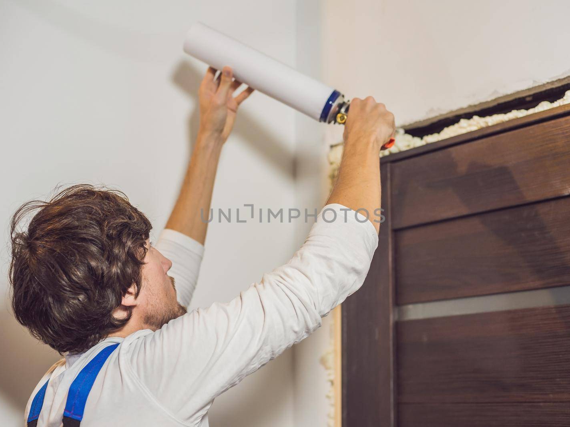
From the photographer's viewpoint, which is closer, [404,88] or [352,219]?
[352,219]

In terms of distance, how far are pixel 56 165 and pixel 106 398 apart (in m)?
0.53

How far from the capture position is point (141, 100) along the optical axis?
46.6 inches

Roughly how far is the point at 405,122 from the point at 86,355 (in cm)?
82

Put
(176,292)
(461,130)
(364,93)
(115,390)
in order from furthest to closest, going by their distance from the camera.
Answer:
1. (364,93)
2. (461,130)
3. (176,292)
4. (115,390)

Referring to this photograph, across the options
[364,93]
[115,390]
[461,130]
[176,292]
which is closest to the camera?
[115,390]

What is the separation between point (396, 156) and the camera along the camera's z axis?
1199 millimetres

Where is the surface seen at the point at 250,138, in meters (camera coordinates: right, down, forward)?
(-0.09, -0.19, 1.36)

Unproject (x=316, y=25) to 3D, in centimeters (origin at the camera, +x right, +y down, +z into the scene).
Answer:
(8, -51, 144)

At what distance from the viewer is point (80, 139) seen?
108 cm

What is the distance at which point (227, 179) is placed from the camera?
130cm

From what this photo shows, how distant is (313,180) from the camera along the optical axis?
138 centimetres

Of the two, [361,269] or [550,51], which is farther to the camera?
[550,51]

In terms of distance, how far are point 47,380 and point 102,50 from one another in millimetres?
697

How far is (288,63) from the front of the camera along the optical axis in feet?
4.84

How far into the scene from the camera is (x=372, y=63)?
1296 mm

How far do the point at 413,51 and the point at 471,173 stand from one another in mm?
331

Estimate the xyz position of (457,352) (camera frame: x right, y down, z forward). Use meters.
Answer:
(0.34, 0.28, 1.05)

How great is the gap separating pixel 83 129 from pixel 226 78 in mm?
313

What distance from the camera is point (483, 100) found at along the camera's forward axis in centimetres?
107

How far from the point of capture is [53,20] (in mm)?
1079

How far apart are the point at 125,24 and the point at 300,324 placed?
0.83m
